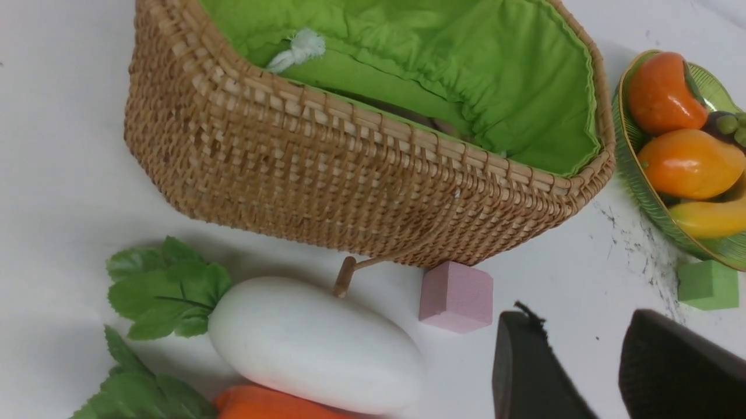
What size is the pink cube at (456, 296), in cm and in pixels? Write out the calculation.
True size ≈ 4.8 cm
Opposite edges: (421, 294), (492, 300)
Size in pixels = √((492 − 421)² + (300 − 294)²) = 71 px
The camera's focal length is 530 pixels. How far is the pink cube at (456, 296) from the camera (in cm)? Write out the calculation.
Depth = focal length × true size ÷ size in pixels = 530 × 4.8 ÷ 71 = 35.8 cm
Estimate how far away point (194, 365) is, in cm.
28.5
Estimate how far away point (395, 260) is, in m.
0.36
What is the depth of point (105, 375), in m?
0.27
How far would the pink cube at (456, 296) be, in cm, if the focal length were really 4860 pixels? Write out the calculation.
Depth = focal length × true size ÷ size in pixels = 4860 × 4.8 ÷ 71 = 328.6 cm
